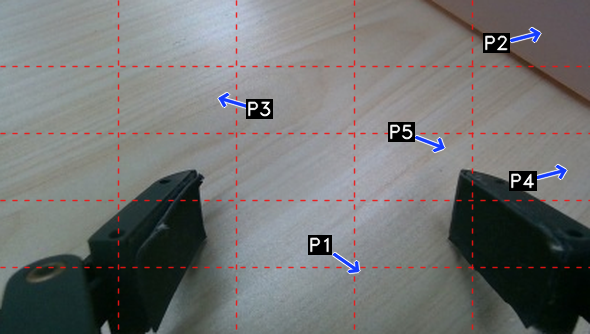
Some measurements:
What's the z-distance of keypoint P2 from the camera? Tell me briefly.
About 12.8cm from the camera.
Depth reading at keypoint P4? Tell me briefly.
I'd say 11.4cm.
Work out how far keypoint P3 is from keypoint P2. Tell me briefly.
Estimated: 13.5cm.
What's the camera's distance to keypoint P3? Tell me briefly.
It's 12.9cm away.
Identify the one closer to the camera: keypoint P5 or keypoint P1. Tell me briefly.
Closer: keypoint P1
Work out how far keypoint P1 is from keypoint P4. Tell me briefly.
I get 8.7cm.
